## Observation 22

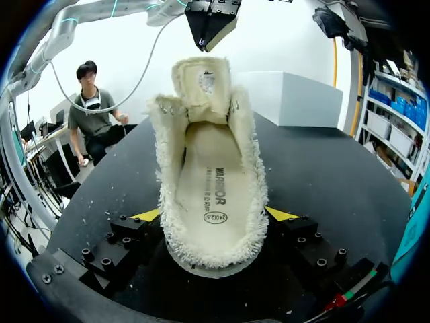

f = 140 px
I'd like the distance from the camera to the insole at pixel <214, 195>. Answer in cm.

roughly 12.0 cm

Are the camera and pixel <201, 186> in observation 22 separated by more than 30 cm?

no

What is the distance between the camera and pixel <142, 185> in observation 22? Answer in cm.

roughly 15.9 cm

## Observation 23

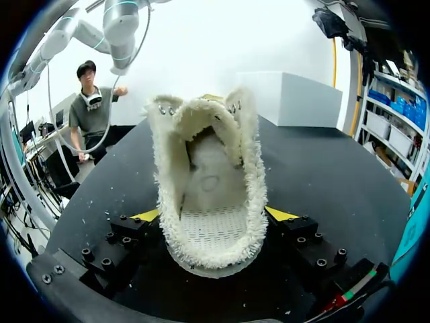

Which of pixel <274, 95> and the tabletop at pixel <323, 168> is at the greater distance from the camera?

pixel <274, 95>

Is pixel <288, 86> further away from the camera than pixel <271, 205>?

yes

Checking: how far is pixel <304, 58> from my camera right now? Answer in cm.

roughly 120.4 cm

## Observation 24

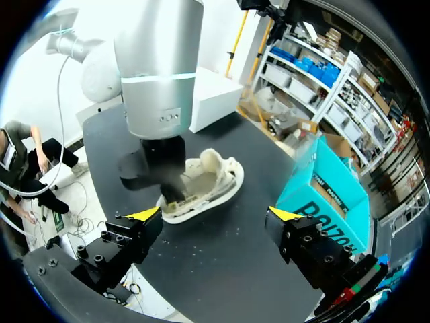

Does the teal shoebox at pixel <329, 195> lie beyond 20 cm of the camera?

yes

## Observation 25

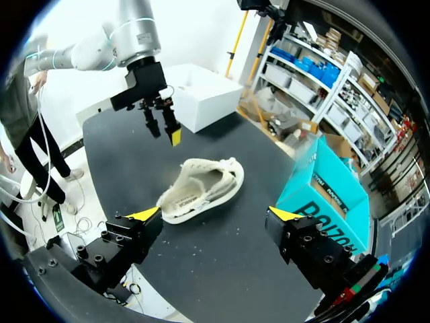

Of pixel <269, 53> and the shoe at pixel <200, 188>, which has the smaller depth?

the shoe at pixel <200, 188>

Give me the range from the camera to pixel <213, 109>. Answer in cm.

roughly 51.9 cm

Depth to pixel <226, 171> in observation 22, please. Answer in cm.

roughly 14.1 cm

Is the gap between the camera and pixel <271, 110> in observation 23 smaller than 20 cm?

no

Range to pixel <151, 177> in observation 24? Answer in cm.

roughly 19.9 cm

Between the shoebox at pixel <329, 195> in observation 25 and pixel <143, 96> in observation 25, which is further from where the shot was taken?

the shoebox at pixel <329, 195> in observation 25

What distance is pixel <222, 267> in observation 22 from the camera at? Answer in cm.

roughly 6.4 cm

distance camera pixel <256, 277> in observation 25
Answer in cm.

roughly 26.2 cm

